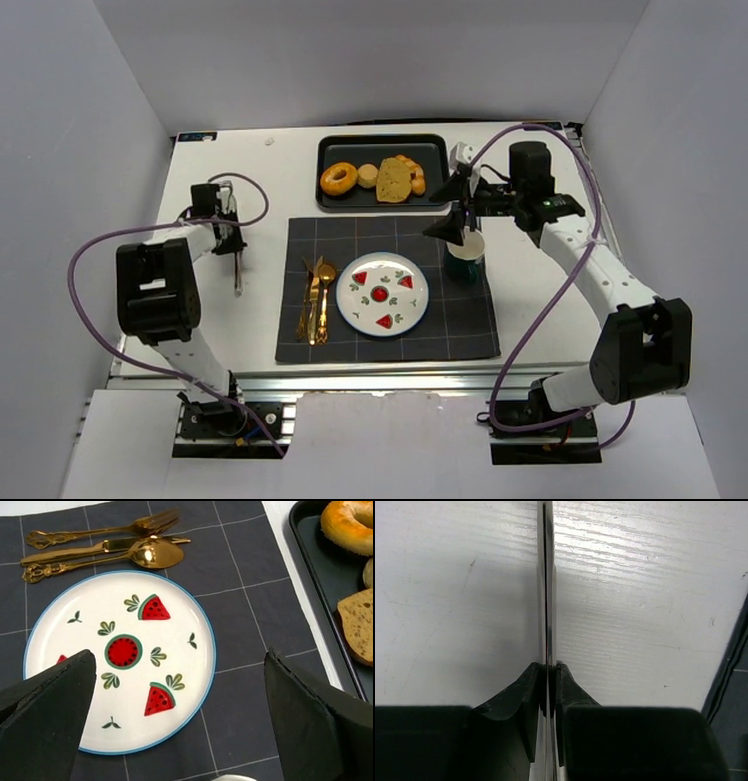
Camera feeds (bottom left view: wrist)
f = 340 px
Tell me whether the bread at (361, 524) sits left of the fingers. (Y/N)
N
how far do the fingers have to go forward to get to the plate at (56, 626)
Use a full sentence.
Only counting the approach direction, the plate at (56, 626) is forward of the fingertip plane by 16 centimetres.
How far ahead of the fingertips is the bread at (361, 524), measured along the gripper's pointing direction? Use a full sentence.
The gripper's remaining advance to be level with the bread at (361, 524) is 26 centimetres.
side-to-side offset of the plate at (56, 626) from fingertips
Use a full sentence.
Measured sideways from the fingers, the position of the plate at (56, 626) is 15 centimetres left.
